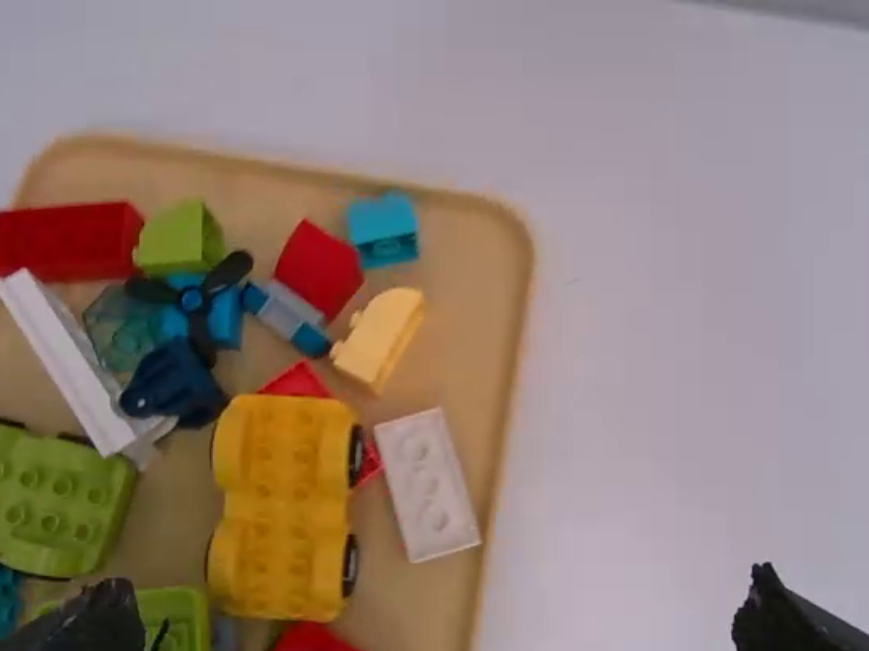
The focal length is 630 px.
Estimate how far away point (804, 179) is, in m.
0.331
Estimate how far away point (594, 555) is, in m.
0.290
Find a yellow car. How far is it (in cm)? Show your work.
Pixel: (282, 560)
Edge pixels: (280, 618), (289, 397)
Size in the image = sqrt((289 - 280)^2 + (618 - 397)^2) = 221 px
True size: about 9.3 cm
Distance from the camera = focal length * true size / size in the image = 630 * 9.3 / 221 = 26.5 cm
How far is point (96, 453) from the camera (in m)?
0.276
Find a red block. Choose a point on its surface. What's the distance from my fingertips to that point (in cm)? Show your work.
Where the fingertips would meet: at (436, 616), depth: about 9.5 cm
Red block: at (69, 243), depth: about 30.0 cm
Ahead = object depth - fingertip depth = 30.0 - 9.5 = 20.5 cm
Right of the fingertips: about -17.6 cm
Down from the fingertips: about -10.5 cm
Total distance = sqrt(ahead^2 + right^2 + down^2) = sqrt(20.5^2 + (-17.6)^2 + (-10.5)^2) = 29.0 cm
